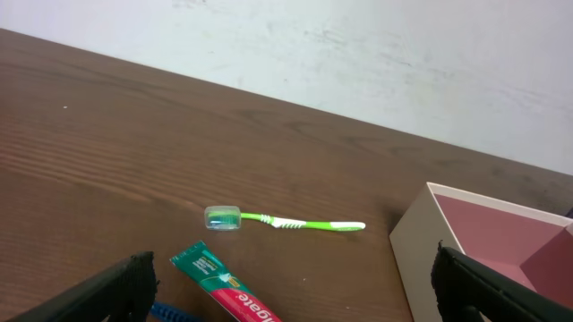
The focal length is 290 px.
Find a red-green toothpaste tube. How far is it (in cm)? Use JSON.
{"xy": [195, 260], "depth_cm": 25.8}
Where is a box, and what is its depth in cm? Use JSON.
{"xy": [516, 237], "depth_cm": 34.9}
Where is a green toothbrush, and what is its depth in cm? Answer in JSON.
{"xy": [224, 216], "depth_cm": 30.7}
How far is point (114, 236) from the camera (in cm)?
26.8
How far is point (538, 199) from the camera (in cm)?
56.4
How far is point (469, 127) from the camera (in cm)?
64.7
